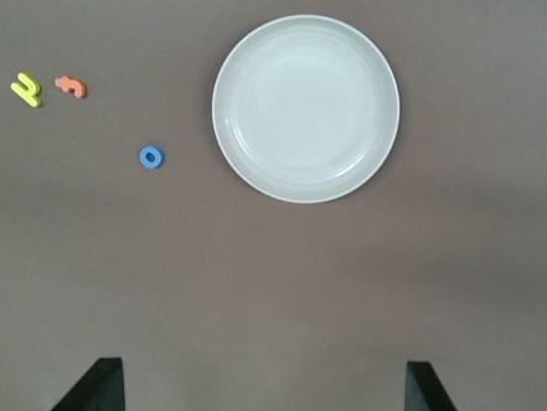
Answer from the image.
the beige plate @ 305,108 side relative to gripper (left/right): right
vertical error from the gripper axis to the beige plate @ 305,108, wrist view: up 11.3 cm
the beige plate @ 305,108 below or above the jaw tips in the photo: above
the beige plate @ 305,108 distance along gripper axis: 38.0 cm
